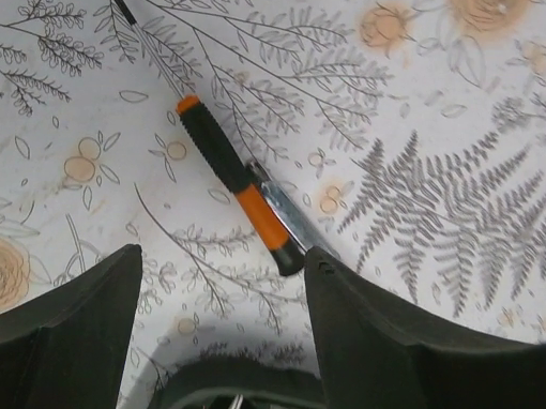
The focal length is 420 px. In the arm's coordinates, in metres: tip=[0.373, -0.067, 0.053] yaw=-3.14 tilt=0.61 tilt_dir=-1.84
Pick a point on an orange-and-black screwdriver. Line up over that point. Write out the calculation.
Orange-and-black screwdriver: at (203, 129)
Spot straight below the gripper: (205, 215)
Error right in the image ≈ -0.001 m
Error up in the image ≈ 0.041 m
Image right, in the arm's axes = (cos(yaw), sin(yaw)) = (cos(-3.14), sin(-3.14)) = (-1.000, -0.002)
Image up, in the arm's axes = (-sin(yaw), cos(yaw)) = (0.002, -1.000)
Move = error right × image right + error up × image up = -0.001 × (-1.000, -0.002) + 0.041 × (0.002, -1.000) = (0.001, -0.041) m
Goal = tip + move = (0.373, -0.067) + (0.001, -0.041) = (0.374, -0.108) m
Distance to move = √(0.001² + (-0.041)²) = 0.041 m
Already lined up (within 0.02 m)? 0.041 ≥ 0.02, so no
